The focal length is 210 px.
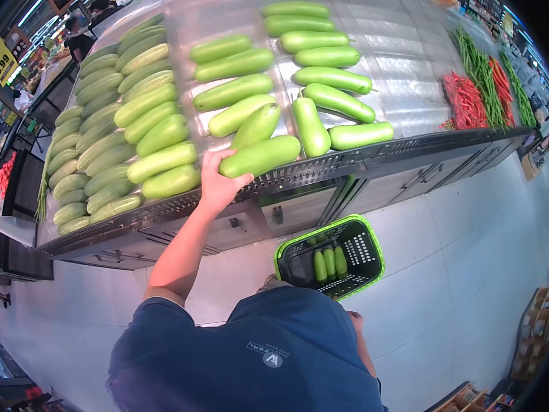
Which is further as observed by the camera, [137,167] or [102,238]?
[102,238]

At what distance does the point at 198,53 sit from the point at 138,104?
0.241 metres

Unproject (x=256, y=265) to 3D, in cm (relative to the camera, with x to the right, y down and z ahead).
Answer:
(-12.5, 42.3, 145.5)

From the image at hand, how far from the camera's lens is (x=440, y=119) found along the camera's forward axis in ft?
2.058

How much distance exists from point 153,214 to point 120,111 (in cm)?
36.8

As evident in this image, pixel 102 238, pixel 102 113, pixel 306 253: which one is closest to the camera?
pixel 102 113

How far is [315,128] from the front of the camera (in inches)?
20.72

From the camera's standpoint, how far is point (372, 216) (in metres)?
1.482

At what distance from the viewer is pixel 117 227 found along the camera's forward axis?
618mm

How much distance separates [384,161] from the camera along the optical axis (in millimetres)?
673

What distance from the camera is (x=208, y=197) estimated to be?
1.292 ft

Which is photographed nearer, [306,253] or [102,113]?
[102,113]

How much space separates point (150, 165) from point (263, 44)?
52.7 centimetres

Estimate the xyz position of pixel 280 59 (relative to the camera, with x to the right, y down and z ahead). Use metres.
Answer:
(0.029, -0.471, 0.557)

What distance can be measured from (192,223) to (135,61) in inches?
23.67

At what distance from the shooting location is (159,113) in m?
0.497

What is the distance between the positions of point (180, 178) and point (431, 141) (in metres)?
0.892

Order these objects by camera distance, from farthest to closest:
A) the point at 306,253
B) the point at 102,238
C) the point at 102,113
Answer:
the point at 306,253 → the point at 102,238 → the point at 102,113

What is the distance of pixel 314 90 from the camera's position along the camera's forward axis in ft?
1.699

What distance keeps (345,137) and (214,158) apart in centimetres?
36.9

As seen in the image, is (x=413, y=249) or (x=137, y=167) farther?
(x=413, y=249)

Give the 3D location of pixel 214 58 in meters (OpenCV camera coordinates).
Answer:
(-0.164, -0.425, 0.475)

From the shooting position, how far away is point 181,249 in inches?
14.31
